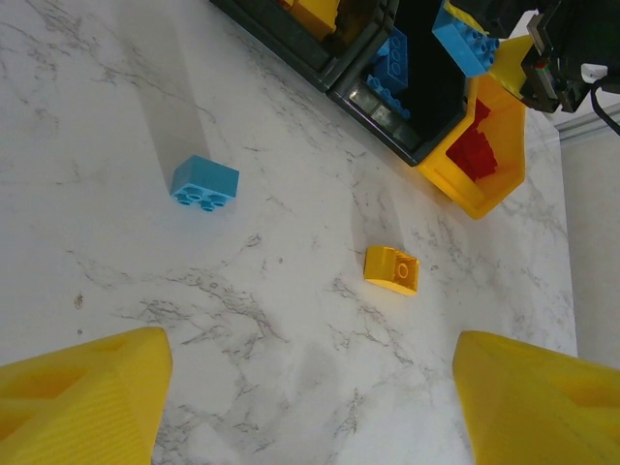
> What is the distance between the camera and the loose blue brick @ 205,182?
Approximately 22.7cm
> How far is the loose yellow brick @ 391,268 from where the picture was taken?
Approximately 33.4cm
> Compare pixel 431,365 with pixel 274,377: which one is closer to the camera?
Pixel 274,377
